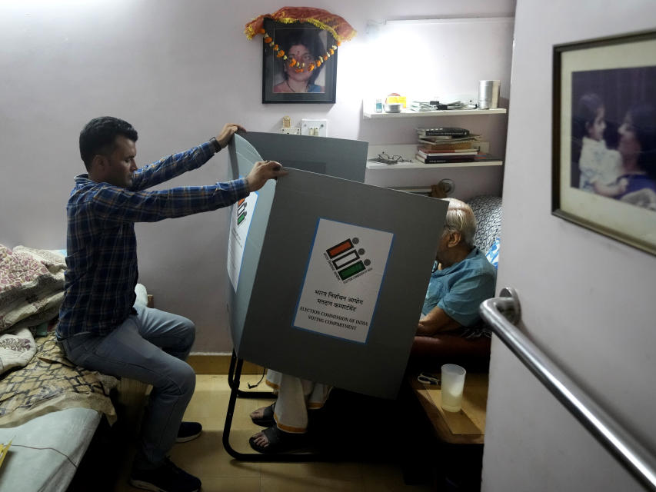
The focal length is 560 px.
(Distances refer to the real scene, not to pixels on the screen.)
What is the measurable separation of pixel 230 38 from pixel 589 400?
233cm

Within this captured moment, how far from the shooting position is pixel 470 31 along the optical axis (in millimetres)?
2635

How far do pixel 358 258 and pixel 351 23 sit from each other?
1.41 m

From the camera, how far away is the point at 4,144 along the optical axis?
253 centimetres

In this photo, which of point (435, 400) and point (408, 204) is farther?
point (435, 400)

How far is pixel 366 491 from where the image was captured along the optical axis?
208cm

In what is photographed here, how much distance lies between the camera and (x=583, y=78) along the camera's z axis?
0.69 m

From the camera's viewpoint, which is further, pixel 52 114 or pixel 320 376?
pixel 52 114

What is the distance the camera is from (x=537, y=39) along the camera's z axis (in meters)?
0.83

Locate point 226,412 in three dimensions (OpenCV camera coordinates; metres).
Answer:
(-0.46, 0.76, 2.54)

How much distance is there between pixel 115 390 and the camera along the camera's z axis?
2.07 metres

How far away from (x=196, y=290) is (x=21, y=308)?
832 mm

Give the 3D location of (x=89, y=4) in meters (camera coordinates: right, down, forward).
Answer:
(-1.04, -1.06, 2.44)

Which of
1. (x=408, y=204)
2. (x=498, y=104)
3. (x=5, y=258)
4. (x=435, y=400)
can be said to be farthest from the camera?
(x=498, y=104)

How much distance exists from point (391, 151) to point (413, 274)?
1.20 meters

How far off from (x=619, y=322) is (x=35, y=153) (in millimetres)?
2590

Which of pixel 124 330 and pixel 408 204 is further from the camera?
pixel 124 330

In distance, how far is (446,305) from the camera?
2.04 m

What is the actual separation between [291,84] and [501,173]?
1.13m

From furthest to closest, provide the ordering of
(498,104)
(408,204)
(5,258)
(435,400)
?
(498,104)
(5,258)
(435,400)
(408,204)

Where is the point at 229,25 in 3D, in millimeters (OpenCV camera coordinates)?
(-443, -991, 2515)

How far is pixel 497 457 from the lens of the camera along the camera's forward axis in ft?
3.33

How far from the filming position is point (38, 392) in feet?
5.96
